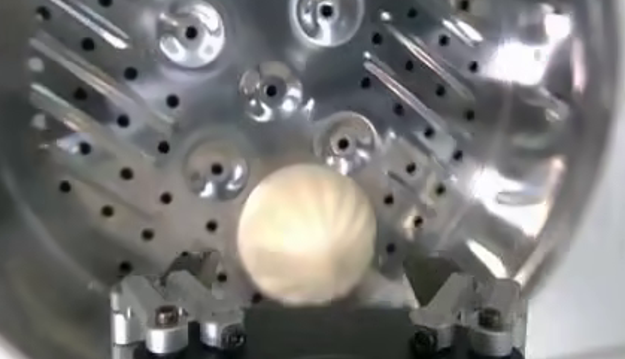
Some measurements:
[request] The point at column 621, row 152 is how far from the point at column 607, row 291? (in cm) Number only.
[reply] 16.3
[request] Estimate, in the real 3D scene, the distance from the point at column 598, row 315 to the point at column 212, row 344. (in cm) Number only.
[reply] 57.5
[request] Give me the depth of the point at column 597, row 262. (in cm) Number only.
[reply] 56.4
[request] depth of the point at column 607, row 291
(in cm) Number only.
[reply] 57.9
